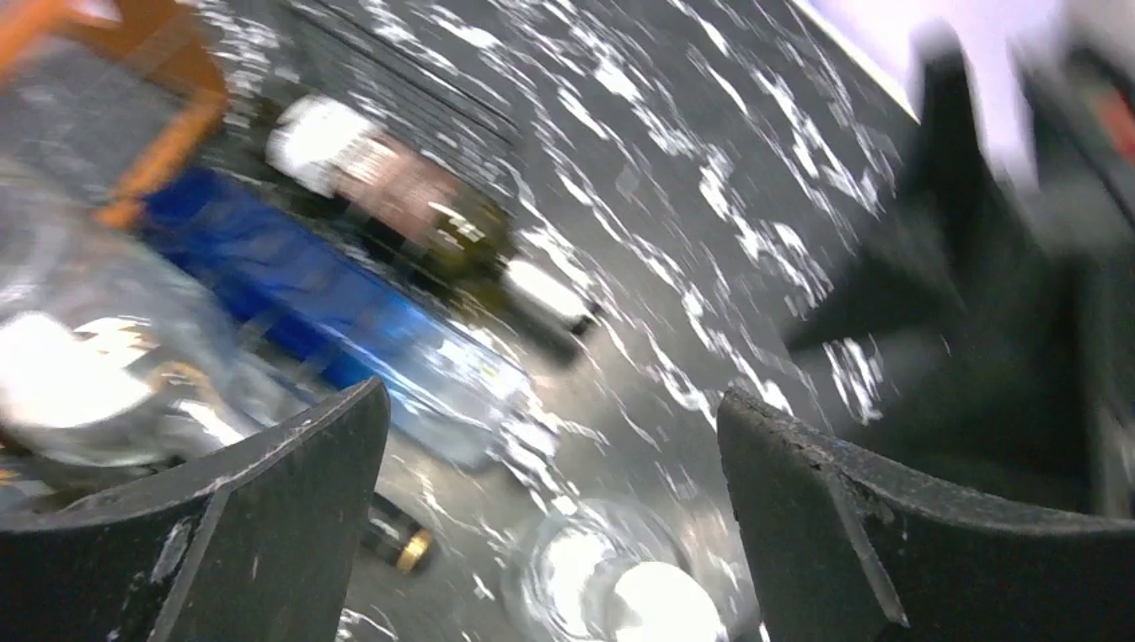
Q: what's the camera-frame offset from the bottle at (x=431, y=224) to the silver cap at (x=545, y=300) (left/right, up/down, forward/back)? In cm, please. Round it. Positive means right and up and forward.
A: [8, -5, 1]
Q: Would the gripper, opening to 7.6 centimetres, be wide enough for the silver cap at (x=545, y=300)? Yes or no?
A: Yes.
